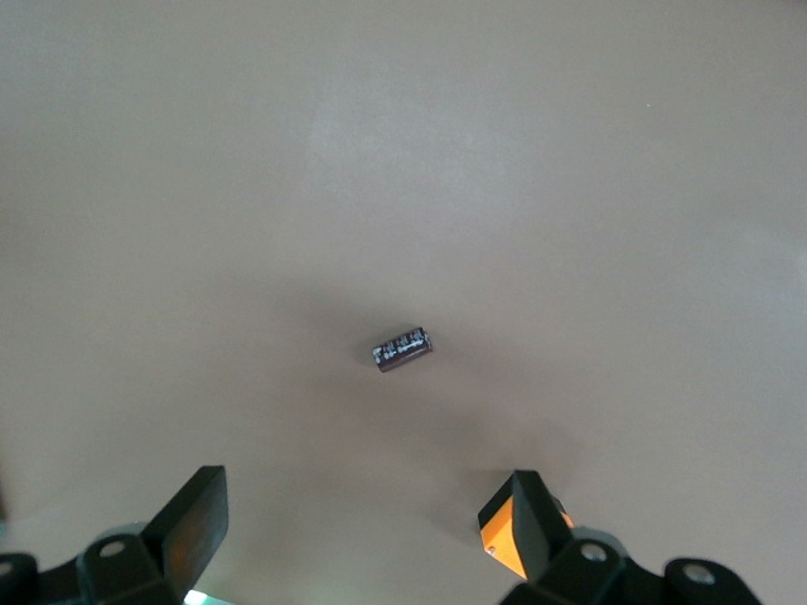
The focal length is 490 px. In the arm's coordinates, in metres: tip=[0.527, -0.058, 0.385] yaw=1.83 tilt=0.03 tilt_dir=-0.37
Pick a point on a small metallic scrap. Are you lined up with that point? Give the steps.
Small metallic scrap: pixel (410, 345)
Spot straight below the gripper: (400, 308)
Offset right in the picture ≈ 0.011 m
Offset up in the picture ≈ -0.037 m
Picture right, in the arm's axes = (cos(yaw), sin(yaw)) = (cos(1.83), sin(1.83)) = (-0.256, 0.967)
Picture up, in the arm's axes = (-sin(yaw), cos(yaw)) = (-0.967, -0.256)
Move = offset right · picture right + offset up · picture up = 0.011 · (-0.256, 0.967) + (-0.037) · (-0.967, -0.256) = (0.033, 0.020) m
Target = tip + move = (0.527, -0.058) + (0.033, 0.020) = (0.560, -0.038) m
Length of the move = √(0.033² + 0.020²) = 0.039 m
Lined up (within 0.02 m)? 0.039 ≥ 0.02, so no
